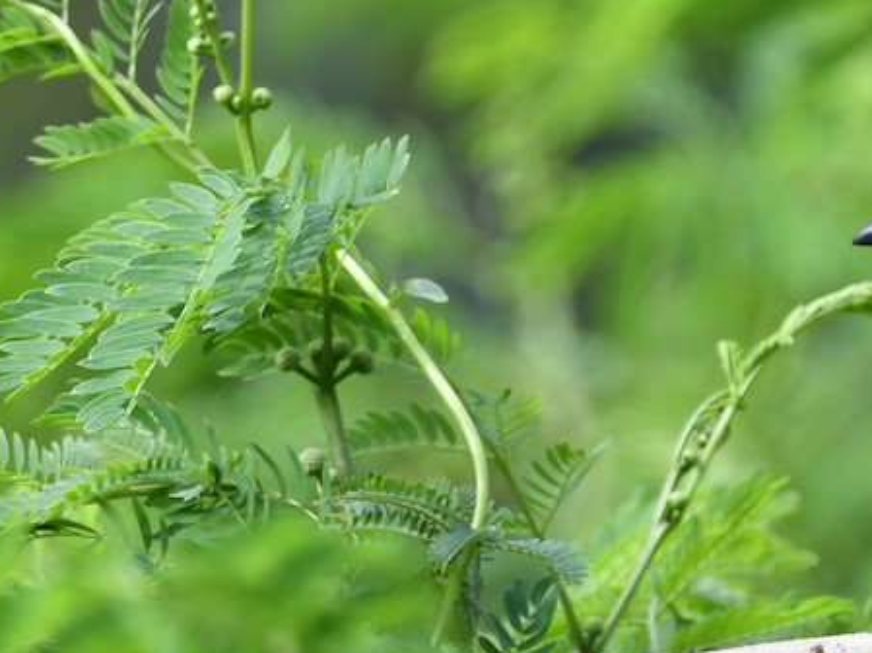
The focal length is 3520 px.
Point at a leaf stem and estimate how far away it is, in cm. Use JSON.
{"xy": [434, 381], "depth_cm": 72.2}
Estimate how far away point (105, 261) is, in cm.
68.2
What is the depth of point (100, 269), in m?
0.681
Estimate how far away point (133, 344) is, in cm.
66.7
